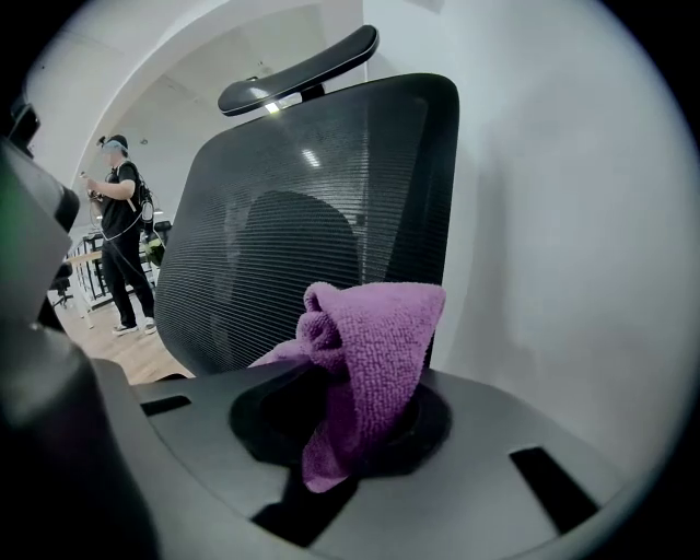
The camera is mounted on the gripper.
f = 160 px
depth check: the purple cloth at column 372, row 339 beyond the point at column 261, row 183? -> nope
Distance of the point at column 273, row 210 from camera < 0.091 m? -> nope
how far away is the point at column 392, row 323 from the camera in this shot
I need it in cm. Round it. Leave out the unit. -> 7
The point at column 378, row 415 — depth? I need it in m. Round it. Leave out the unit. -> 0.05
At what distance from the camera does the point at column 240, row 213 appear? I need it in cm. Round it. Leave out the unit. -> 18
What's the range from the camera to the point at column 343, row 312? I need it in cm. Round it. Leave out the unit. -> 7
